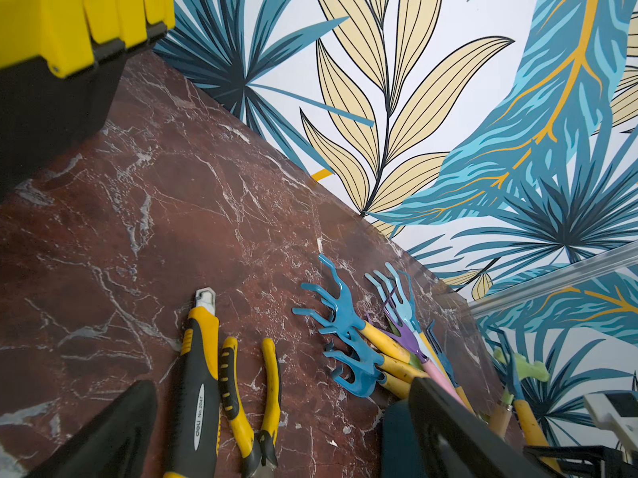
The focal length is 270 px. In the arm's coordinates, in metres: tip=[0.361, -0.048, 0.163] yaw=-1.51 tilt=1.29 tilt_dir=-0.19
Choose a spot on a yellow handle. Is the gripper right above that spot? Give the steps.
Yellow handle: at (271, 422)
Where the gripper would land: (136, 438)
Offset right in the image ≈ 0.101 m
Offset up in the image ≈ 0.017 m
Image right, in the arm's axes = (cos(yaw), sin(yaw)) = (cos(-1.51), sin(-1.51)) = (0.061, -0.998)
Image up, in the arm's axes = (-sin(yaw), cos(yaw)) = (0.998, 0.061)
Move = offset right × image right + offset up × image up = 0.101 × (0.061, -0.998) + 0.017 × (0.998, 0.061) = (0.023, -0.100) m
New position = tip + move = (0.361, -0.048) + (0.023, -0.100) = (0.384, -0.148) m
Length of the move = √(0.023² + (-0.100)²) = 0.103 m
Lined up (within 0.02 m)? 0.103 ≥ 0.02, so no
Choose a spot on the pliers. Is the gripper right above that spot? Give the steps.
Pliers: at (255, 443)
Where the gripper would land: (136, 438)
Offset right in the image ≈ 0.085 m
Offset up in the image ≈ 0.002 m
Image right, in the arm's axes = (cos(yaw), sin(yaw)) = (cos(-1.51), sin(-1.51)) = (0.061, -0.998)
Image up, in the arm's axes = (-sin(yaw), cos(yaw)) = (0.998, 0.061)
Move = offset right × image right + offset up × image up = 0.085 × (0.061, -0.998) + 0.002 × (0.998, 0.061) = (0.007, -0.085) m
New position = tip + move = (0.361, -0.048) + (0.007, -0.085) = (0.368, -0.133) m
Length of the move = √(0.007² + (-0.085)²) = 0.085 m
Lined up (within 0.02 m)? 0.085 ≥ 0.02, so no
